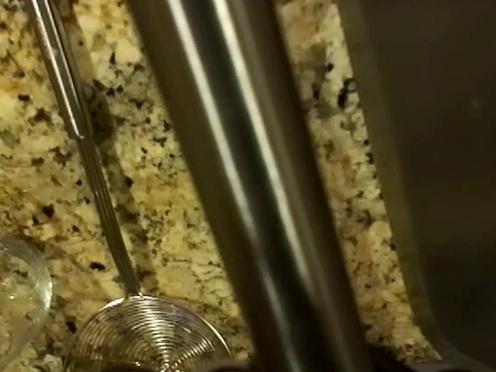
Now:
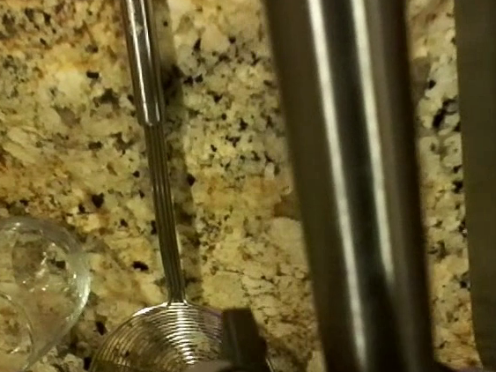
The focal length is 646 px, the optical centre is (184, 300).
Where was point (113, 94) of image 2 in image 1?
[45, 113]
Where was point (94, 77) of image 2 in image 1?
[26, 99]
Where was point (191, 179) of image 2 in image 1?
[129, 181]
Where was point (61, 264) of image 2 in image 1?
[24, 273]
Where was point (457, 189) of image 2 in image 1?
[371, 161]
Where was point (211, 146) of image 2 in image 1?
[142, 149]
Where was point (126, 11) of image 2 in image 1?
[40, 37]
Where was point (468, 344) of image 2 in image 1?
[406, 302]
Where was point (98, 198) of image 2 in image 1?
[48, 209]
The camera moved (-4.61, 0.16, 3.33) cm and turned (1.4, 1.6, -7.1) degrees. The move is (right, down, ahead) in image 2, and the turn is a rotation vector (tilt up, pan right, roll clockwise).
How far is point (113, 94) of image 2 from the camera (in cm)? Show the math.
In image 1: (45, 113)
Lens distortion: small
Corrected for the turn = (45, 113) rotated by (-1.4, -1.6, 7.1) degrees = (50, 112)
Parallax in x = 50 - 113 = -63 px
Pixels from centre = 50 - 184 = -134 px
Depth = (focal length × move right - pixels from centre × move ahead) / parallax = (646 × (-4.61) - (-134) × 3.33) / (-63) = (-2978.06 - (-446.22)) / (-63) = -2531.84 / (-63) = 40.2 cm
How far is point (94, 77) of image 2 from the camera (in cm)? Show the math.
In image 1: (26, 99)
Lens distortion: small
Corrected for the turn = (26, 99) rotated by (-1.4, -1.6, 7.1) degrees = (33, 96)
Parallax in x = 33 - 94 = -61 px
Pixels from centre = 33 - 184 = -151 px
Depth = (focal length × move right - pixels from centre × move ahead) / parallax = (646 × (-4.61) - (-151) × 3.33) / (-61) = (-2978.06 - (-502.83)) / (-61) = -2475.23 / (-61) = 40.6 cm
